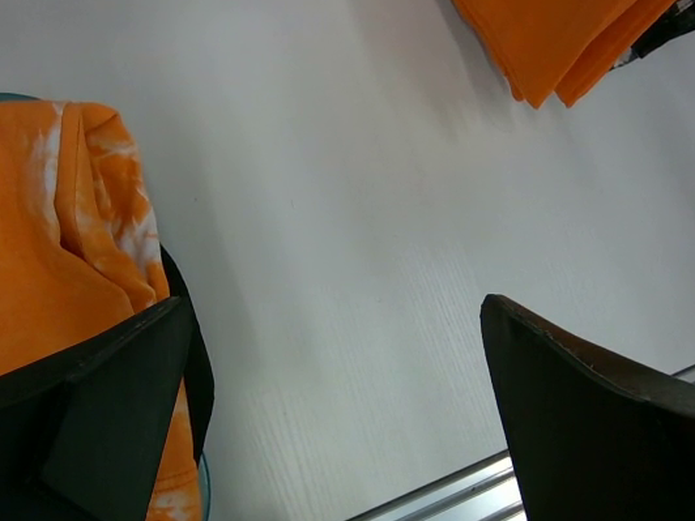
Depth to the surface at (99, 477), please. In inches, please. Digits only.
3.7

Depth to the surface at (643, 222), please. In inches, please. Digits only.
21.3

Depth to the surface at (353, 277), please. In inches, please. Digits only.
18.4

Depth to the surface at (290, 225), please. In inches, please. Digits only.
18.2

Depth to the surface at (350, 166), please. In inches, please. Digits only.
18.9

Depth to the surface at (161, 88), please. In inches, please. Digits only.
17.8

depth of the surface at (670, 411)
In inches, please. Digits only.
2.7

